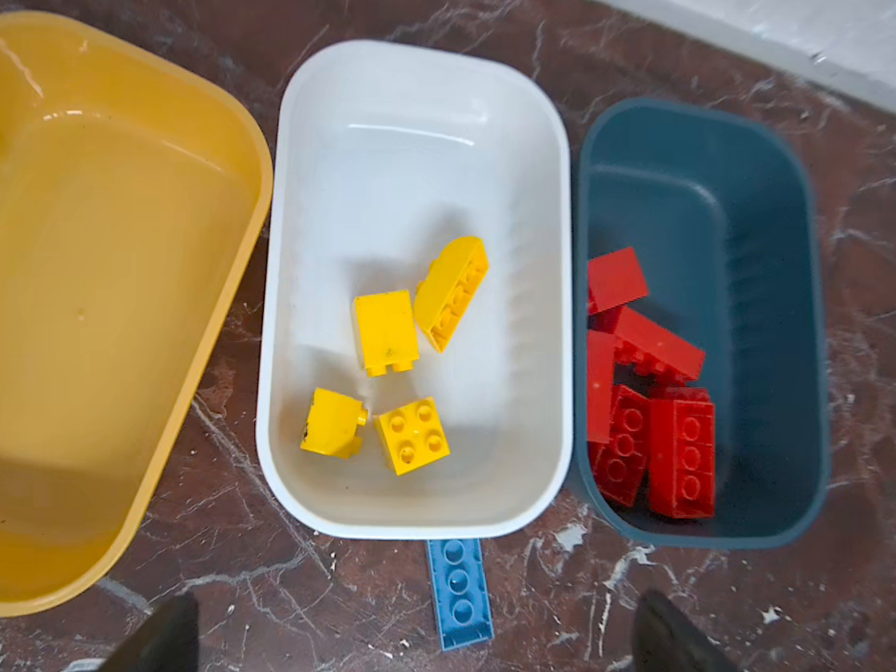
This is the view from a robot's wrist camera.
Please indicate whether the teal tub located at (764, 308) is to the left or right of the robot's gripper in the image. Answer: Right.
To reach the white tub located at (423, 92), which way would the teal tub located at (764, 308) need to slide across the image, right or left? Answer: Left.
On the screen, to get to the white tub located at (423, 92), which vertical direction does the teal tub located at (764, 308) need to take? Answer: Up.
